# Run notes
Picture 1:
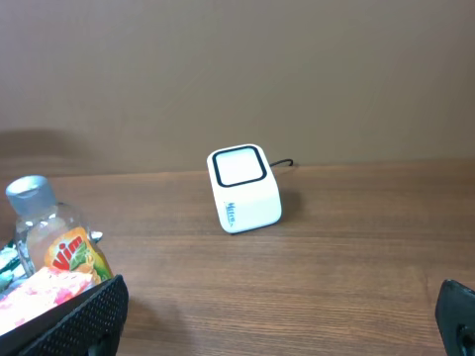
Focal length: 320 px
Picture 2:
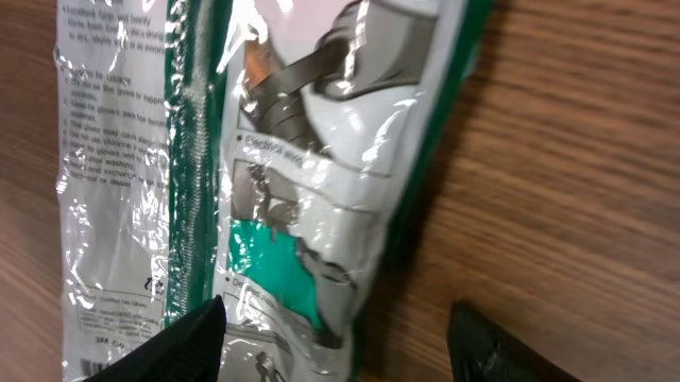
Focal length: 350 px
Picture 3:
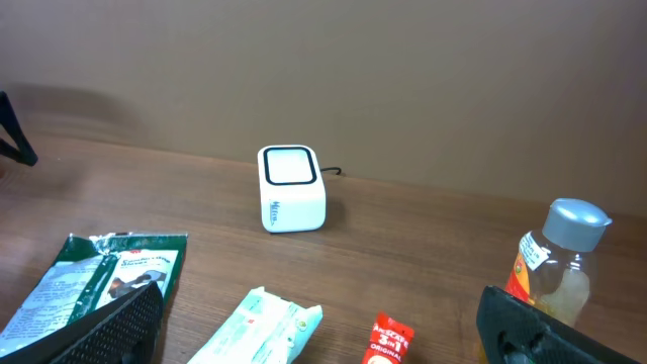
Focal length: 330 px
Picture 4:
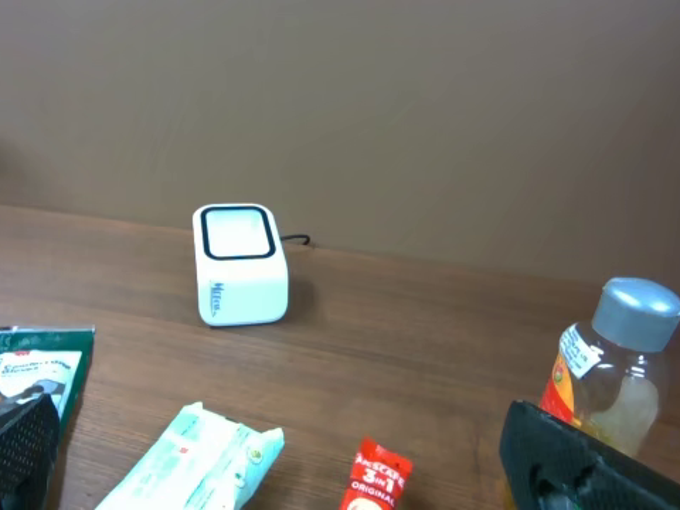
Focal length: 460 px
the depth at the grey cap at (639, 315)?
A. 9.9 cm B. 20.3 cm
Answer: B. 20.3 cm
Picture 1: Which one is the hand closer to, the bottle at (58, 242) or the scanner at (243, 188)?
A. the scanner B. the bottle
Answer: B. the bottle
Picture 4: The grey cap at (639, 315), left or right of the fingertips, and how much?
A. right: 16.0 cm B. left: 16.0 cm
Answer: A. right: 16.0 cm
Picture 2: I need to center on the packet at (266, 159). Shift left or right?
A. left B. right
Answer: A. left
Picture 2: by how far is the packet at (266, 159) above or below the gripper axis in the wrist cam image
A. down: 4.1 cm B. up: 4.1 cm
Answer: B. up: 4.1 cm
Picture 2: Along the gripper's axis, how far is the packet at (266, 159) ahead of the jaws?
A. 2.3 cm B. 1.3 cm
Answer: B. 1.3 cm
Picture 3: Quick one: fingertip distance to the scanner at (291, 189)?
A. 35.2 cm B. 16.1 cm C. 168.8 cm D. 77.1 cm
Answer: A. 35.2 cm
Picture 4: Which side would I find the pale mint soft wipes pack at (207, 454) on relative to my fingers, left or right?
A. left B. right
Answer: A. left
